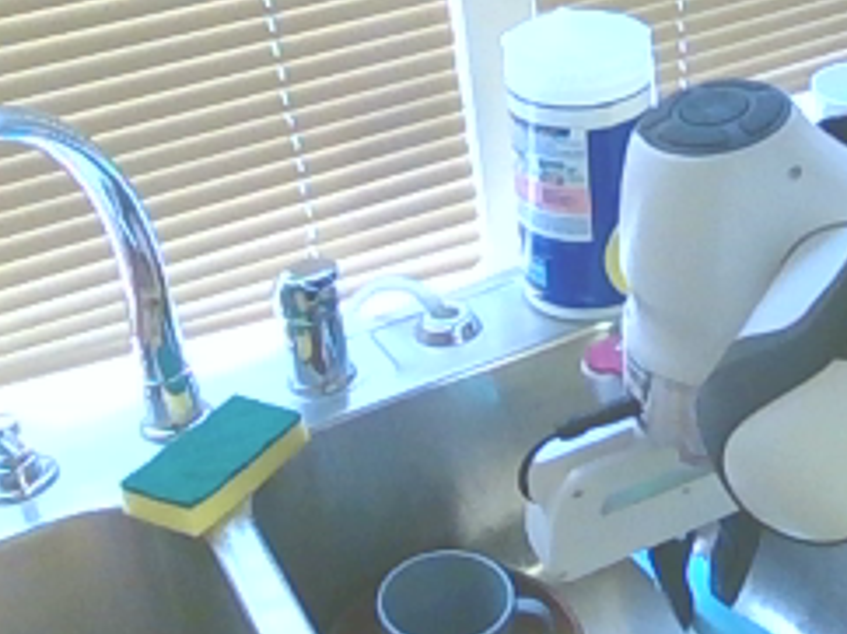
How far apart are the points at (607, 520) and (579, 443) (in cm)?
4.7
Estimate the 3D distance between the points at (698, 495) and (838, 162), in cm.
21.9
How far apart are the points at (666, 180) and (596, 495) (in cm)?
18.1
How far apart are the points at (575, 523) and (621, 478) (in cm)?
3.2
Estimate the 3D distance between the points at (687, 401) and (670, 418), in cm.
1.7
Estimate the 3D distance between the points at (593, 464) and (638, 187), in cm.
15.2
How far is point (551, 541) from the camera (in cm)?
68.5
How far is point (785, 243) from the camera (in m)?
0.61
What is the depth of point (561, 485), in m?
0.67
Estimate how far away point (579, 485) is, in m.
0.67
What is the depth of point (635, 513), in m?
0.70
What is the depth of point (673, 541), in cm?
74.0
